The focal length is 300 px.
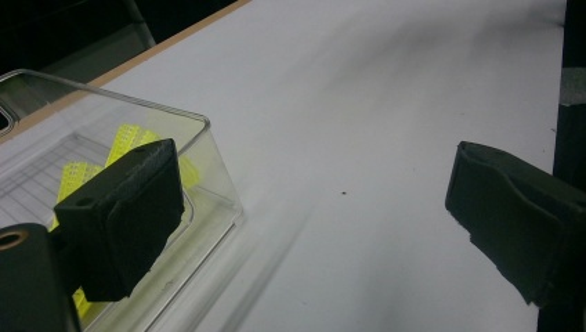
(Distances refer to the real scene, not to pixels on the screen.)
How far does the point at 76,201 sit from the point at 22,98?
32.1cm

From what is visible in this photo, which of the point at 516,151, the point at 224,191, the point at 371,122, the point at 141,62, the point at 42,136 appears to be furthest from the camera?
the point at 141,62

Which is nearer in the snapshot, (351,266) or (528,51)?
(351,266)

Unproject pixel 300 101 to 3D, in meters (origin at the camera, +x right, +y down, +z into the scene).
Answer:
(0.007, -0.064, 0.300)

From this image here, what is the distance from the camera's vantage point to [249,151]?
25.6 cm

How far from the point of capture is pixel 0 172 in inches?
11.62

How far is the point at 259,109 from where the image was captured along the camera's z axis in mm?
302

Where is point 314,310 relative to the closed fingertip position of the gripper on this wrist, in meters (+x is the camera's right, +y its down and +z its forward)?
(0.001, 0.072, 0.042)

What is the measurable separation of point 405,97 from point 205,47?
323mm

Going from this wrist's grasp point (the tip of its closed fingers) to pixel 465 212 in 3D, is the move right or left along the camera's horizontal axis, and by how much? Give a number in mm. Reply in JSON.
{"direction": "right", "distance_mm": 40}

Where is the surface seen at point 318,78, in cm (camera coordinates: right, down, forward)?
(2.8, -9.6, 32.8)

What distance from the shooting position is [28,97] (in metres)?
0.29

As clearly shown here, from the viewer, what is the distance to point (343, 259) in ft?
0.56

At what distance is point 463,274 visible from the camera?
15.4cm

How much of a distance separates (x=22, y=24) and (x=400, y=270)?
71.43 inches

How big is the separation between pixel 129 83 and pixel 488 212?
0.44 metres

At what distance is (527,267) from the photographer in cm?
7.0

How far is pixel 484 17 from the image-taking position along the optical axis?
0.37m

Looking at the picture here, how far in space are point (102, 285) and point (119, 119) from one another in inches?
7.45

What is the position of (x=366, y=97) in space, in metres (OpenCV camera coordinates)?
(0.070, -0.065, 0.286)

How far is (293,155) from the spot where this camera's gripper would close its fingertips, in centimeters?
13.3

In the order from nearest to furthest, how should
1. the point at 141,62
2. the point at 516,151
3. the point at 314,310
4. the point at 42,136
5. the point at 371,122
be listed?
the point at 314,310
the point at 516,151
the point at 371,122
the point at 42,136
the point at 141,62

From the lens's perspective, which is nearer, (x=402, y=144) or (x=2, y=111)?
(x=402, y=144)

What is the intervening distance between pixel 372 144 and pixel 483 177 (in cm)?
15.9

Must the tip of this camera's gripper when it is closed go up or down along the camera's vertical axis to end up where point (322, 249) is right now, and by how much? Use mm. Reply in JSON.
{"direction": "down", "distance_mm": 48}

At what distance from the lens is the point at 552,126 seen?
0.22 m
